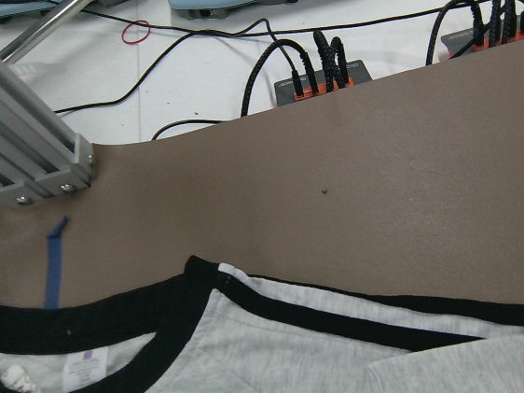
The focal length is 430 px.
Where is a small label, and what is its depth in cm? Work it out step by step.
Pixel: (86, 367)
Edges: (62, 374), (106, 365)
Apparent size = √((106 − 62)² + (374 − 365)²) = 45 px
Real size ≈ 2.7 cm
Depth = focal length × real size / apparent size = 430 × 2.7 / 45 = 25.8 cm
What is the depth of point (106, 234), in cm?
29.0
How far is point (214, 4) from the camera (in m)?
0.511
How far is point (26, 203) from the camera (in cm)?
30.6
